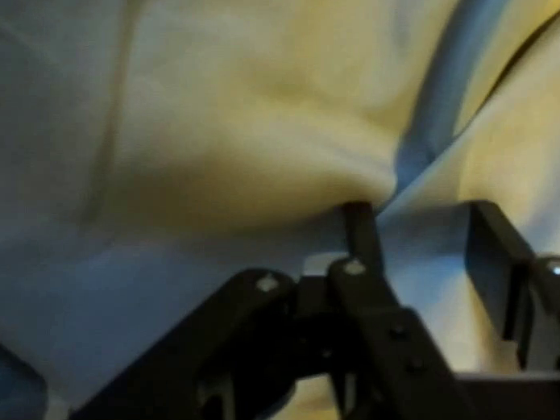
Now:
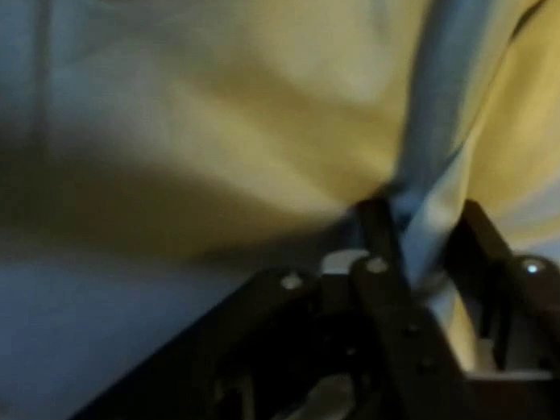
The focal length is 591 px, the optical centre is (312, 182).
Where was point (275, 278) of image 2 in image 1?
on the gripper
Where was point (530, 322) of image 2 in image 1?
on the gripper
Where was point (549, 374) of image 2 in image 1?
on the gripper
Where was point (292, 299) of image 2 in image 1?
on the gripper
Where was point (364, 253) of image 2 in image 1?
on the gripper
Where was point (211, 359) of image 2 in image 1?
on the gripper
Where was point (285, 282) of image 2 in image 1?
on the gripper
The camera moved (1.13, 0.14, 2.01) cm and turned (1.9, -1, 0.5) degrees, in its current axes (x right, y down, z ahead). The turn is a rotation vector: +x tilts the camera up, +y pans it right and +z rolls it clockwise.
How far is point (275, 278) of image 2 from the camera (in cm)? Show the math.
Match in image 1: it moves with the camera, so can't triangulate
Depth by eye ≈ 12.0 cm
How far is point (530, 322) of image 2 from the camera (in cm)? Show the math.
Match in image 1: it moves with the camera, so can't triangulate
Depth by eye ≈ 10.9 cm
